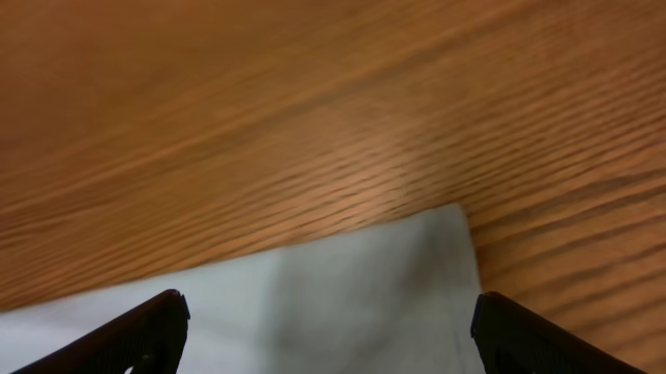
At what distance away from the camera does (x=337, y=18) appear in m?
0.163

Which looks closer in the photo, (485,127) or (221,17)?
(485,127)

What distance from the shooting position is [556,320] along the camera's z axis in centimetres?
13.1

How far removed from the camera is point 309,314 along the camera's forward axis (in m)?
0.150

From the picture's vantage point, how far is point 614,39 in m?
0.138

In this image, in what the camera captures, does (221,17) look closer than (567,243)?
No

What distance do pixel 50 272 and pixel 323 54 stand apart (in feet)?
0.603

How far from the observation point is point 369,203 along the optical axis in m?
0.150

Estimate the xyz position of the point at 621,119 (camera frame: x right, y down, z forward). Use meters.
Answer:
(0.117, -0.026, 0.134)

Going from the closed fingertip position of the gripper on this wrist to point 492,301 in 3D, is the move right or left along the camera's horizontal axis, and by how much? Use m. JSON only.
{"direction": "right", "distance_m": 0.042}

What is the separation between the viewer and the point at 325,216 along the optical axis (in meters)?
0.154

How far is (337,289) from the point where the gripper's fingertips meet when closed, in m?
0.055

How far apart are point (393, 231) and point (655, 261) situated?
9.8cm

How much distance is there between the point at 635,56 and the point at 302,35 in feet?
0.466

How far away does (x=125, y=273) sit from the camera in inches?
6.70

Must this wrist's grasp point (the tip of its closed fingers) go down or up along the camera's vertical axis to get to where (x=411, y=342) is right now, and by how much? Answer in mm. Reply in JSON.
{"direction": "down", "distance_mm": 31}

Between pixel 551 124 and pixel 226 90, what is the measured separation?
14.9cm

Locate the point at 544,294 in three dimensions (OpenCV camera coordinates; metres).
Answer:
(0.085, 0.043, 0.133)

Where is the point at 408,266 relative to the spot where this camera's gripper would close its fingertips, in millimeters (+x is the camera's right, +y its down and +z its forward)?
(34, 0, 49)

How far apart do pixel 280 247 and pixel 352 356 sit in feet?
0.186

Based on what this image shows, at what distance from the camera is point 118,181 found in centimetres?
17.7

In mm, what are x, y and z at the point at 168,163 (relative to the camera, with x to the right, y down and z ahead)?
(-83, -11, 172)

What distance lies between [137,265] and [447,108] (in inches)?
6.60

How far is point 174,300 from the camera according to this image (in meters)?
0.088
